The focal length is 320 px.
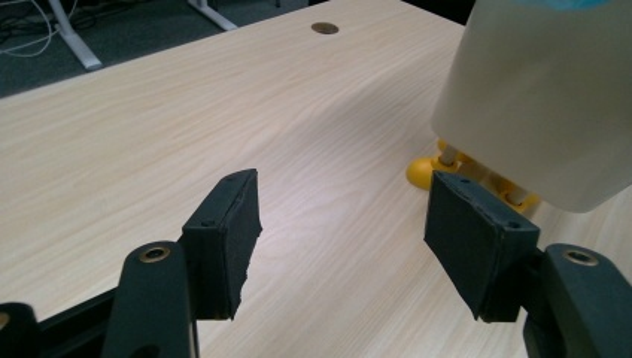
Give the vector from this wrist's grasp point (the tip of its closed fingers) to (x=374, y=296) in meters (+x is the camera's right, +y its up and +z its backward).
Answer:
(0.037, -0.084, -0.140)

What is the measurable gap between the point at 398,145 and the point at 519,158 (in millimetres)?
153

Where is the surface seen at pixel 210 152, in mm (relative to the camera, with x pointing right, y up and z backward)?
(-110, 28, -340)

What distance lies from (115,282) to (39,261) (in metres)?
0.063

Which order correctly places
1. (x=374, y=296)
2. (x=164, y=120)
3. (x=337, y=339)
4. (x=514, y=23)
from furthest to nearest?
(x=164, y=120) → (x=374, y=296) → (x=337, y=339) → (x=514, y=23)

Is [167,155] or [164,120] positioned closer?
[167,155]

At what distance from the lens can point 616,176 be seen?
0.201 meters

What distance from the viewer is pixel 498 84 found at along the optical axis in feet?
0.717

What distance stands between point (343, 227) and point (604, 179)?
0.187 m

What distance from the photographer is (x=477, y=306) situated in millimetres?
79

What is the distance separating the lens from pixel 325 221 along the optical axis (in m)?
0.295

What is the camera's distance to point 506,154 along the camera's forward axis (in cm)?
24.1

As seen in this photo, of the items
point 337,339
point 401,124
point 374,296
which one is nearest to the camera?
point 337,339

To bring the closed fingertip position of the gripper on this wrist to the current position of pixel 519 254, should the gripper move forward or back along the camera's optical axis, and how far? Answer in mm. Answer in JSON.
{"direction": "back", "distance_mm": 42}

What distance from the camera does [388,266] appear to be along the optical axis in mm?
272

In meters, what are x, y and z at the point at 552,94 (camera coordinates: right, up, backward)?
(0.146, 0.052, -0.198)

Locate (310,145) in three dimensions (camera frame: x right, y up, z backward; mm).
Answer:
(-6, 38, -362)

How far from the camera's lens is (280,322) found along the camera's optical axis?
233 millimetres

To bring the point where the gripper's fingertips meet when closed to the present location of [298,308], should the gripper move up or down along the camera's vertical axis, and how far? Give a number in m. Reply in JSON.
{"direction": "down", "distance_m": 0.089}

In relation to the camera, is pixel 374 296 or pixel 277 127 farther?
pixel 277 127

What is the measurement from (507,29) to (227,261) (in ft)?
0.710

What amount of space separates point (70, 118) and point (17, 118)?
5.2 cm

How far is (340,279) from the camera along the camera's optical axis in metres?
0.260

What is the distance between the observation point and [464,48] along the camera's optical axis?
23.1cm

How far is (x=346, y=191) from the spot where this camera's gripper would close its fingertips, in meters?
0.210

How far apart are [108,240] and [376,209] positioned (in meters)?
0.234

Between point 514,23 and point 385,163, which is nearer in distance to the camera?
point 514,23
